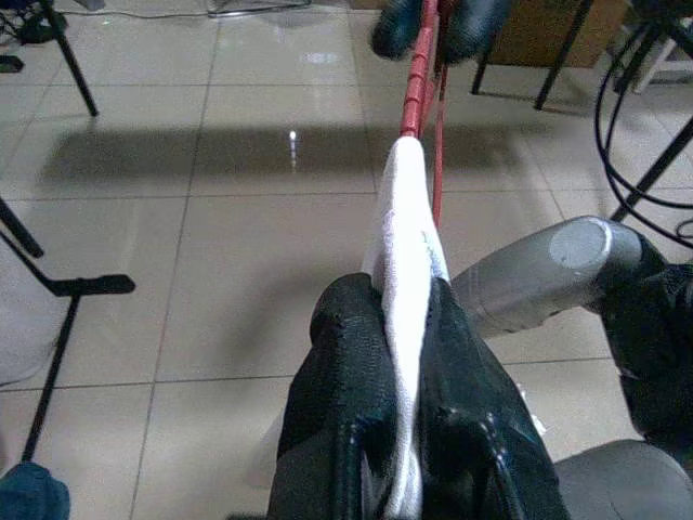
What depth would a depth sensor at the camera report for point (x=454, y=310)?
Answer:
0.070 metres
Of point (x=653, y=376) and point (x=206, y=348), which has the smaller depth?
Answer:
Point (x=653, y=376)
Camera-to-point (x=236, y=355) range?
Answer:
1.000 metres
